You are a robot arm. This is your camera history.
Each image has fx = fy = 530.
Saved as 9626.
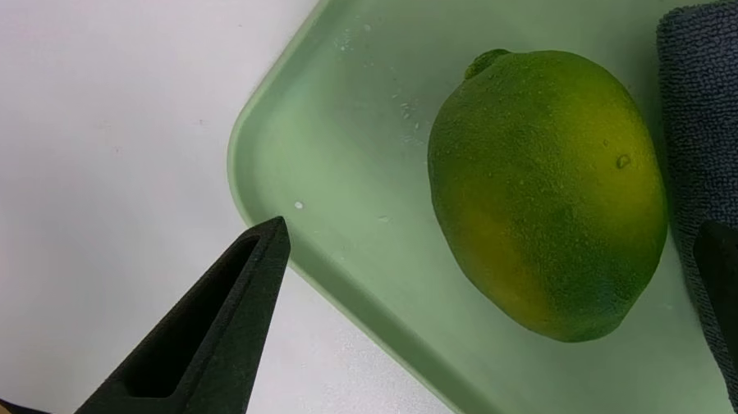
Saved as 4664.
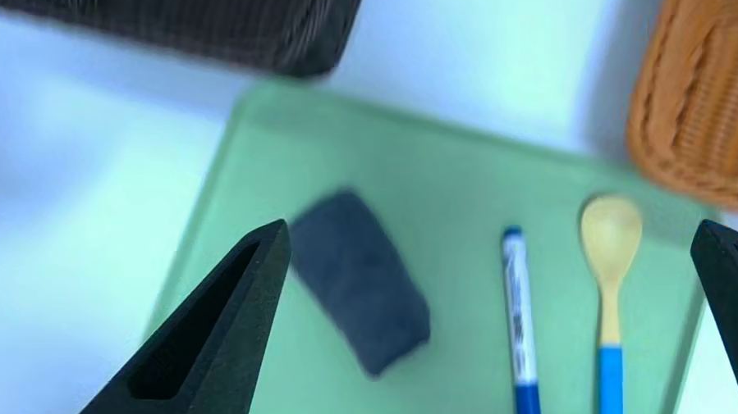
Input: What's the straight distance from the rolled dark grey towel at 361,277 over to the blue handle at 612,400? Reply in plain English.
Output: Somewhere around 18.2 cm.
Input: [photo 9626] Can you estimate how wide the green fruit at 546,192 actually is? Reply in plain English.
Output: I'd say 5.7 cm.
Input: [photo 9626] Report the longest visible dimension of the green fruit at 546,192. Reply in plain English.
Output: Best guess, 8.0 cm.
